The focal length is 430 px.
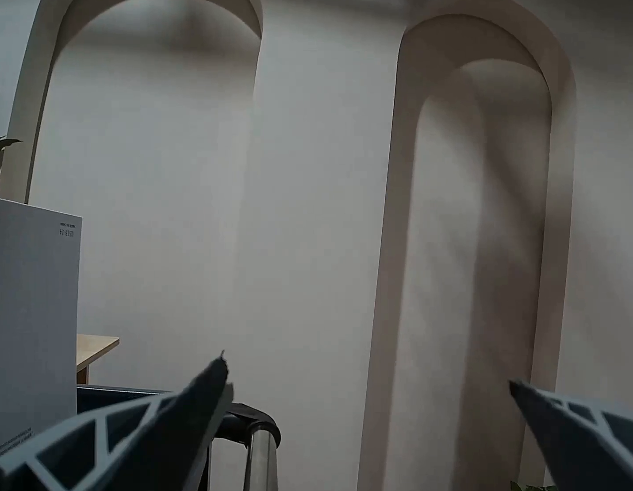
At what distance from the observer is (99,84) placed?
1656mm

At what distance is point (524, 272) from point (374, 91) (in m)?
1.03

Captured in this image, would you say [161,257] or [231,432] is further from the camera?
[161,257]

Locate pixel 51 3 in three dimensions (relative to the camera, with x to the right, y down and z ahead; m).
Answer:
(-1.002, -0.901, 1.525)

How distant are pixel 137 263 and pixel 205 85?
2.384 ft

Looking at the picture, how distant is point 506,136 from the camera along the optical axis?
184.8 cm

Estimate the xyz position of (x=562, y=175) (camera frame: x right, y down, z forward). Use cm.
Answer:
(106.4, -31.8, 174.9)

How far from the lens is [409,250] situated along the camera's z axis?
1769 mm

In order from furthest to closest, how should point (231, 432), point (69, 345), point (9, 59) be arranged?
point (9, 59) → point (231, 432) → point (69, 345)

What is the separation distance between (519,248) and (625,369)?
73.3 cm

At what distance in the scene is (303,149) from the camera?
1.55 metres

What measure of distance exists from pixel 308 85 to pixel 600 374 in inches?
66.73

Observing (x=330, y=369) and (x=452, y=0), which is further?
(x=452, y=0)

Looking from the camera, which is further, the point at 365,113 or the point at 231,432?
the point at 365,113

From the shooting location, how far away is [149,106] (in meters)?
1.67

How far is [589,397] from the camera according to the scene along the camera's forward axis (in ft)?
5.37

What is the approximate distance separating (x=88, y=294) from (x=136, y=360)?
30.4 centimetres

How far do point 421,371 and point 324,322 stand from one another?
1.747 ft

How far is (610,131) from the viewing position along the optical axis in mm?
1713

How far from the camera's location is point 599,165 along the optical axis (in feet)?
5.57

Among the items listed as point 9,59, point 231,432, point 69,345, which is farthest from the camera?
point 9,59

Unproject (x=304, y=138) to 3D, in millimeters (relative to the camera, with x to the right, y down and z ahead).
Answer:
(-51, -381, 1548)

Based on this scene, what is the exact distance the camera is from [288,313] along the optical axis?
151.7cm
